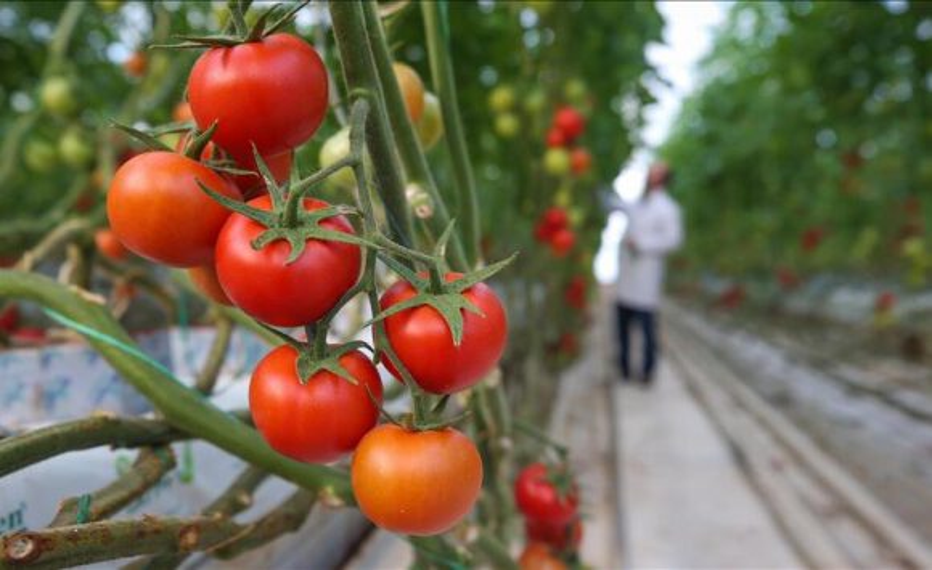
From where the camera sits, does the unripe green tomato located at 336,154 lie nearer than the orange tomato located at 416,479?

No

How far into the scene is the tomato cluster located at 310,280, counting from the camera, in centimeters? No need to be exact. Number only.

48

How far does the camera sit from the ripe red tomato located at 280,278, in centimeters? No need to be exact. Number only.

47

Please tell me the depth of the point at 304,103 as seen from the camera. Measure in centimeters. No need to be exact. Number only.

50

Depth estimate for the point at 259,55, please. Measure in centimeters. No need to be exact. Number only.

49

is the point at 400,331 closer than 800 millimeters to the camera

Yes

